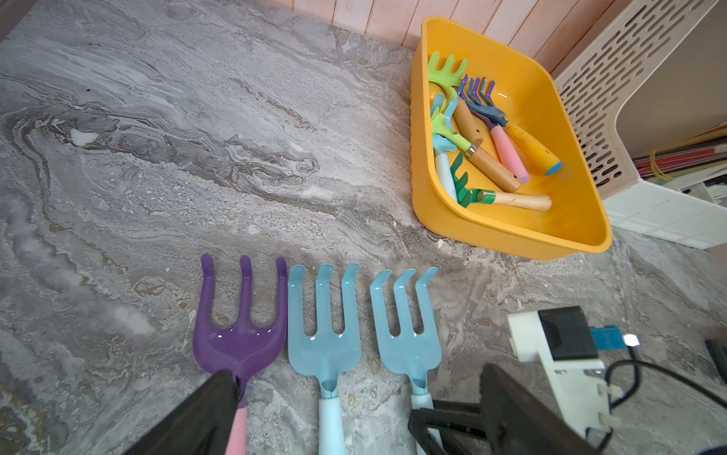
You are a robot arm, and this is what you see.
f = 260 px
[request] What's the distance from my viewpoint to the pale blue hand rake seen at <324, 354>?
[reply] 21.9 centimetres
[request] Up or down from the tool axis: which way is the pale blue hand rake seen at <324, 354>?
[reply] down
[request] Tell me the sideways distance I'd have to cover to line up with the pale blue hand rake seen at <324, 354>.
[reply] left 2.8 centimetres
